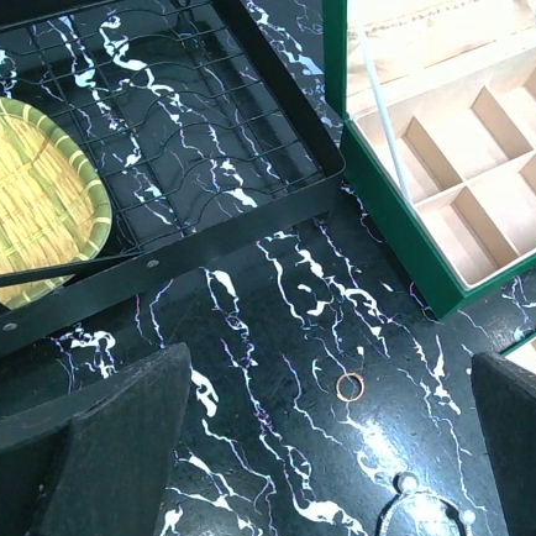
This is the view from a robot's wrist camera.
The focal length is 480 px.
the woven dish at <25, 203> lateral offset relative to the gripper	left: 23 centimetres
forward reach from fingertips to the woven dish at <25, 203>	20 centimetres
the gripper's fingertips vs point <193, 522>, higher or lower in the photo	higher
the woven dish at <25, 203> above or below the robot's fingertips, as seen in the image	above
